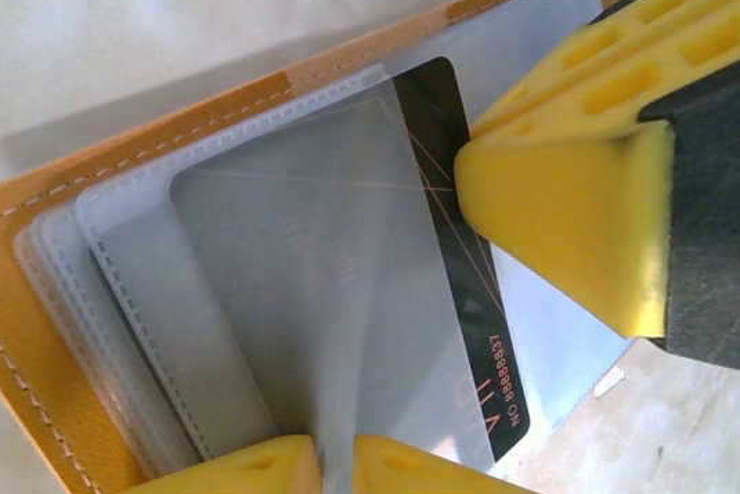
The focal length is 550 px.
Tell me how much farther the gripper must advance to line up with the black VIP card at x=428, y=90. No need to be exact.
4 cm
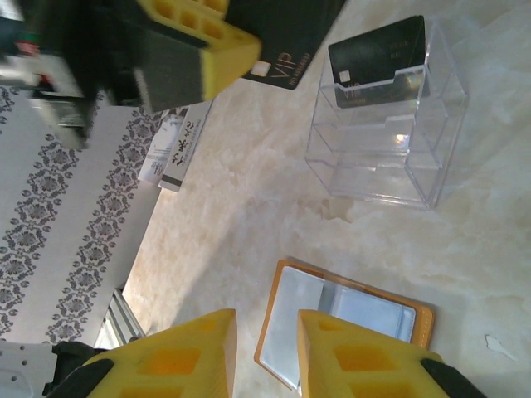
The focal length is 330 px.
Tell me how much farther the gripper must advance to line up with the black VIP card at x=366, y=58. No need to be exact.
21 cm
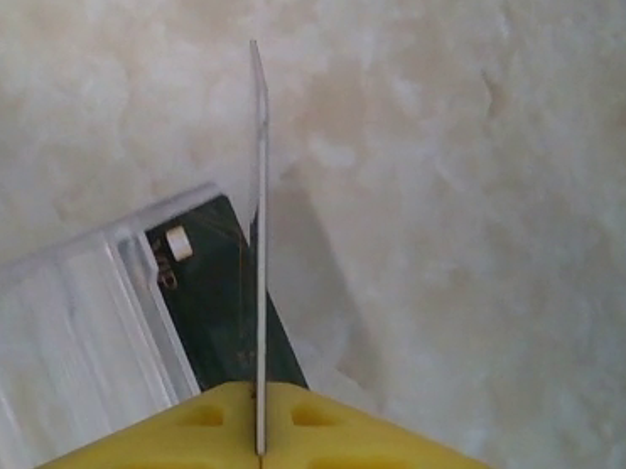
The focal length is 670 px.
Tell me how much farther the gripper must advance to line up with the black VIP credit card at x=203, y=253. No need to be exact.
15 cm
